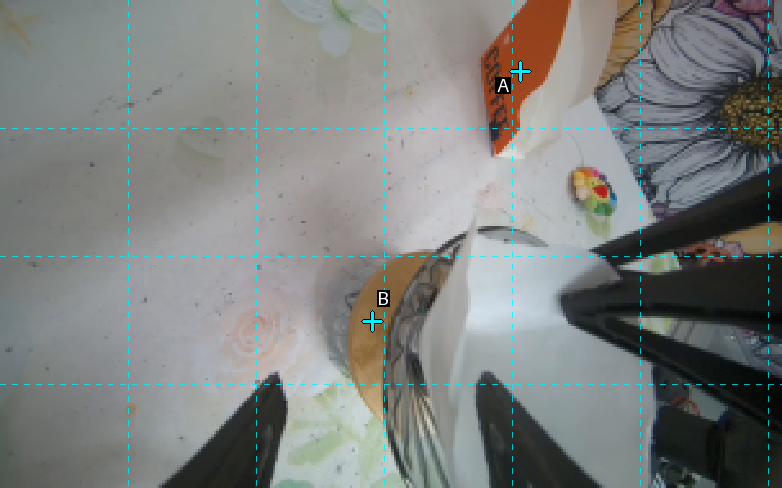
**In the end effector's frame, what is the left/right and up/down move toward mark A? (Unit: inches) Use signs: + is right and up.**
(6.0, 4.0)

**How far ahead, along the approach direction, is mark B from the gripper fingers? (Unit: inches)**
2.1

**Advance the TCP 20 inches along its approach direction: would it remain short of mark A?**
no

